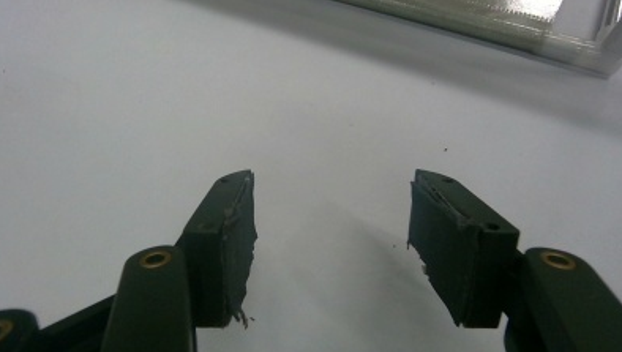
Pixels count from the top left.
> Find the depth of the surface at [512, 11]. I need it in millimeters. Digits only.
195
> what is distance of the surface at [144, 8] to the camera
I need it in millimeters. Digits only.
219
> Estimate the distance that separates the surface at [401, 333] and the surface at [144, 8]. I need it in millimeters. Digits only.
237
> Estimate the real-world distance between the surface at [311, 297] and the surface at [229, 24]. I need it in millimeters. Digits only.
167
